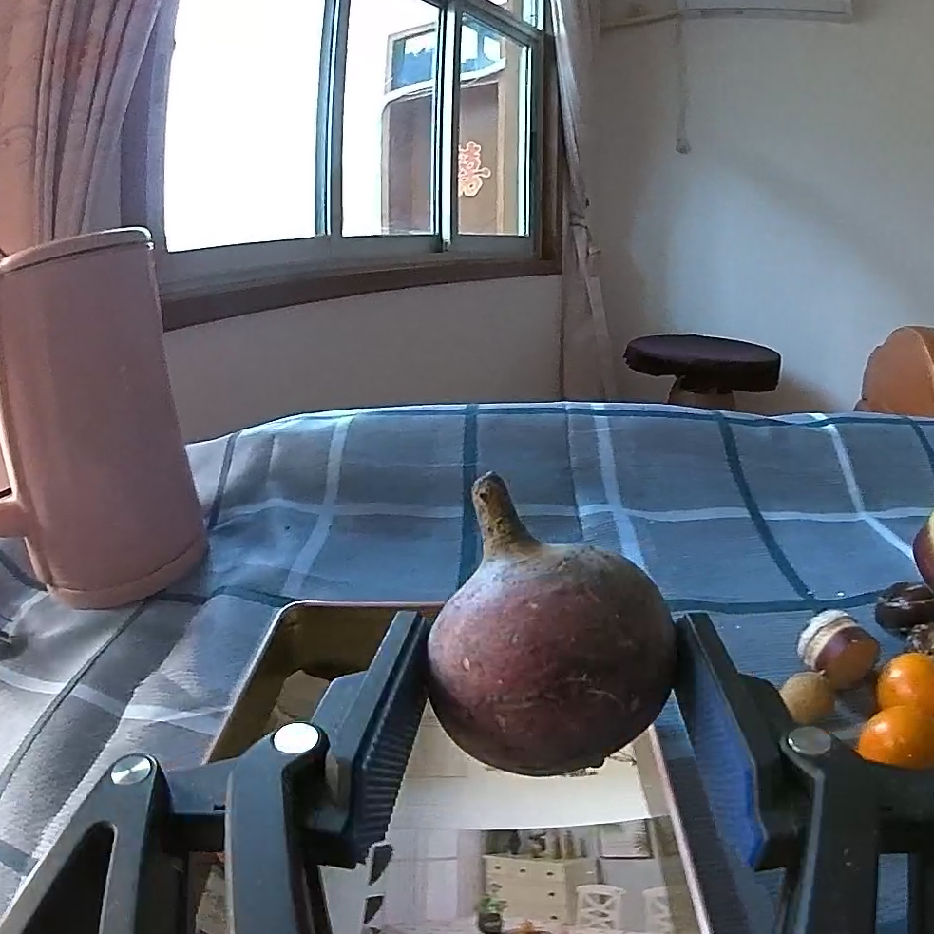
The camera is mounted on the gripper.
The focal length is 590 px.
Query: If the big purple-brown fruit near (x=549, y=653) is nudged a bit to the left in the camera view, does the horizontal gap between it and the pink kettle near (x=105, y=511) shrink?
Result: yes
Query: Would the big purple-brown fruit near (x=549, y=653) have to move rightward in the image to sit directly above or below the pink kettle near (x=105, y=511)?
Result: no
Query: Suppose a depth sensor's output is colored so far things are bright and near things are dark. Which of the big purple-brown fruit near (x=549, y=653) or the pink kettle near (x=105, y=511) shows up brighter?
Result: the pink kettle
